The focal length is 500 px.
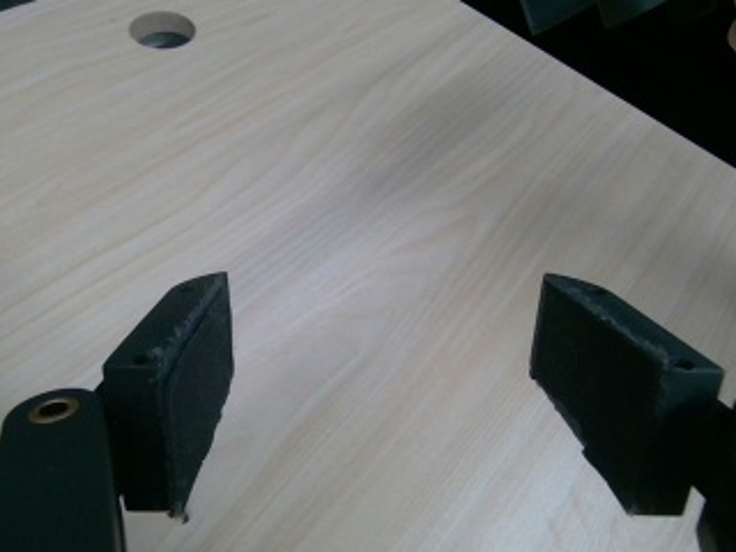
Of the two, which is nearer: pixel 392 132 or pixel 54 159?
pixel 54 159

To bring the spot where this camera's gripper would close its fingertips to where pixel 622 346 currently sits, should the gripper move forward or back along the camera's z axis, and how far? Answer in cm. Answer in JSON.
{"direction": "back", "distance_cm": 3.9}

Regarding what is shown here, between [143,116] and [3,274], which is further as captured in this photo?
[143,116]

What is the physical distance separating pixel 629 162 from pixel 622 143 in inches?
0.81

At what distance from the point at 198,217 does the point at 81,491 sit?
0.261 metres

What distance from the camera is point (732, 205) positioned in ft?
1.285

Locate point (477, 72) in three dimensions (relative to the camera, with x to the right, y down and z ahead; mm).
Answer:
(91, -171, 424)

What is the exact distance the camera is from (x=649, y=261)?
0.345 metres

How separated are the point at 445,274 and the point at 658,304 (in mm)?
141

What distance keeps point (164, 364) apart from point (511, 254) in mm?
286

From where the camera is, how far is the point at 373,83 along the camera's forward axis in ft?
1.282

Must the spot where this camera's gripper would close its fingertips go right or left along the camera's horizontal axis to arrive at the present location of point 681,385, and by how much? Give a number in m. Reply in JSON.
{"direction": "right", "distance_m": 0.038}

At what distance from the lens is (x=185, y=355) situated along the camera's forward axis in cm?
7.4

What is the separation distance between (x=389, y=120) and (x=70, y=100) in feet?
0.729

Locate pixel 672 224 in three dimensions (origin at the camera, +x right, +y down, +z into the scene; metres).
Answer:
(0.218, -0.037, 0.370)

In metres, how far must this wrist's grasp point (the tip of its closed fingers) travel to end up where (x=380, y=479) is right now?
0.153

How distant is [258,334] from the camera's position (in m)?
0.264

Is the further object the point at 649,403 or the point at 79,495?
the point at 649,403

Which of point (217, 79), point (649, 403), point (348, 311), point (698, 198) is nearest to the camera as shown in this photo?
point (649, 403)

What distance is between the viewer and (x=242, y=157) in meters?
0.326

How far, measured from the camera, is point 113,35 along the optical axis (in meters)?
0.365

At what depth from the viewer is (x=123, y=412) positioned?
66 mm

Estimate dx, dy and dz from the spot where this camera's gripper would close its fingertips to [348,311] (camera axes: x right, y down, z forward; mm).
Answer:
(-15, 13, 168)

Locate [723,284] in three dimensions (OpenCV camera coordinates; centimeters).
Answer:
(23.8, 0.5, 34.7)

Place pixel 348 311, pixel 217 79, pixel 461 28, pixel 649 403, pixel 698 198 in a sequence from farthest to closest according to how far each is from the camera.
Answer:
pixel 461 28
pixel 698 198
pixel 217 79
pixel 348 311
pixel 649 403

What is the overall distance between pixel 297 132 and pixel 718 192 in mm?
325

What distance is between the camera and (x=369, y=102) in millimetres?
378
